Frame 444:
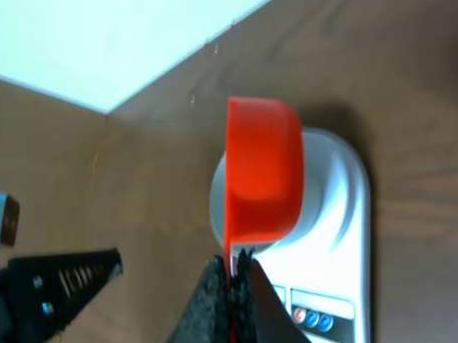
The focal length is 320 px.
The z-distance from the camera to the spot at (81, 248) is 90.3 centimeters.
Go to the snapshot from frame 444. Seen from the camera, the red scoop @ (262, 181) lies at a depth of 9.1 centimeters.
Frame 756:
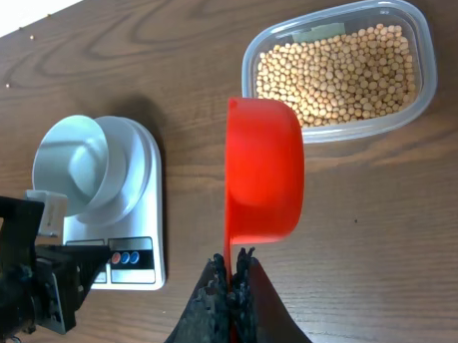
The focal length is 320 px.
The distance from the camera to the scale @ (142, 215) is 38.9 centimeters.
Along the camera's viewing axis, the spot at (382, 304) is 30.1 centimeters out.
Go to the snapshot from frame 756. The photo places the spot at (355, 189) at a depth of 32.6 centimeters.
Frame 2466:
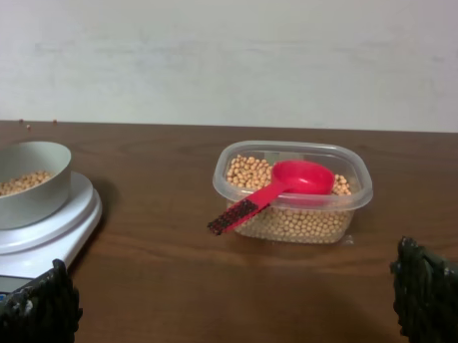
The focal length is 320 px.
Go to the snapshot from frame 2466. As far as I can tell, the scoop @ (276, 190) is 30.1 centimeters from the camera.
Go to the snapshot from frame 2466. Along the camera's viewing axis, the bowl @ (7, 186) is 36.3 centimeters out.
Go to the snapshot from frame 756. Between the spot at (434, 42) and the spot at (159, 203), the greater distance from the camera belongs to the spot at (159, 203).
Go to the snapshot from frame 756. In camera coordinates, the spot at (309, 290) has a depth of 32.7 centimeters.
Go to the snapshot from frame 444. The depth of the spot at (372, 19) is 34.3 centimeters.
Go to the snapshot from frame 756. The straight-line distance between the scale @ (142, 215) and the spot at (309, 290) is 20.6 centimeters.
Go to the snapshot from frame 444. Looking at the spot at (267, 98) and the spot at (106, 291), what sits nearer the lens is the spot at (267, 98).
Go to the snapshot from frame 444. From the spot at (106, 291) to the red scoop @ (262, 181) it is 72.9 centimeters.
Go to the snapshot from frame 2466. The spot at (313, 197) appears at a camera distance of 29.8 centimeters.
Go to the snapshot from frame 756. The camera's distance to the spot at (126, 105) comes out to 46.1 centimeters.
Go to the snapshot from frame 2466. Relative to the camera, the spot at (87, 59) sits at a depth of 58.6 centimeters.
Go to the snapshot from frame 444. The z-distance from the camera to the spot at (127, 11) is 54.5 centimeters.
